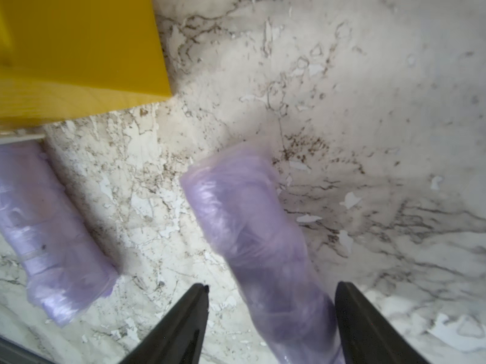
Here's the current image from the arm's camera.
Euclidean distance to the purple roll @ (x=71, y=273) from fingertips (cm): 11.9
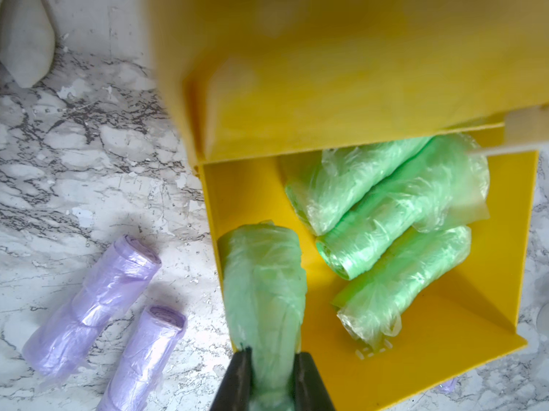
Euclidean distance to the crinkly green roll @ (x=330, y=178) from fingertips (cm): 8.7
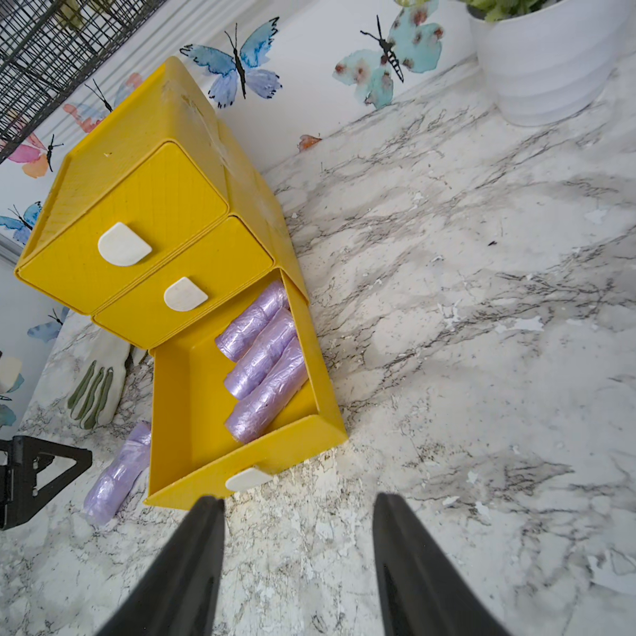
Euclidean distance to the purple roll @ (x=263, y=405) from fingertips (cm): 24.9
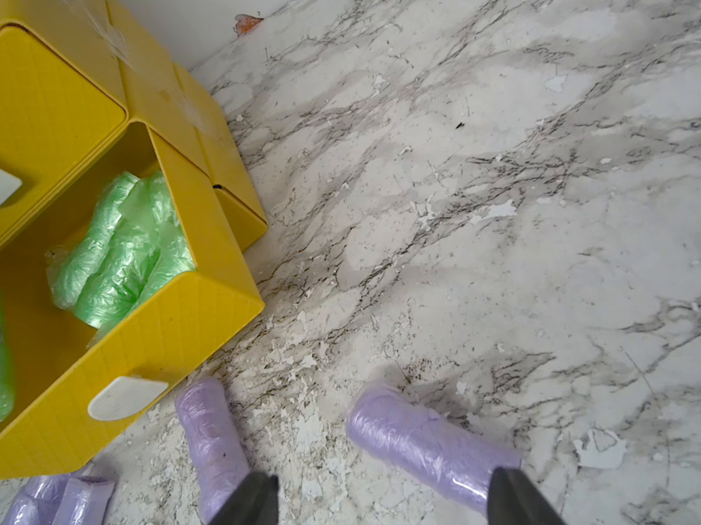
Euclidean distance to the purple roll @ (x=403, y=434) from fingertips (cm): 15.6
